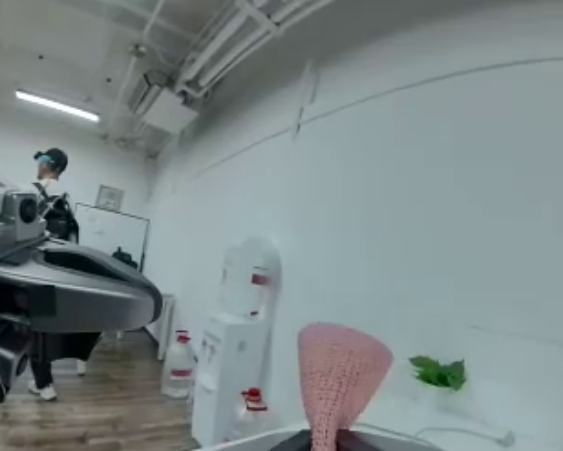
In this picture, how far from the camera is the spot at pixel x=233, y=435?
122 centimetres
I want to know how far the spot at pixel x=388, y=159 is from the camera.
123 centimetres
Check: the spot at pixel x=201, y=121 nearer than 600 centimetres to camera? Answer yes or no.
yes
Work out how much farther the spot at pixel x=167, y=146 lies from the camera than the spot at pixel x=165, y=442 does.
353 centimetres
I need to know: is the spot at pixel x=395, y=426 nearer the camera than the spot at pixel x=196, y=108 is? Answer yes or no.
yes
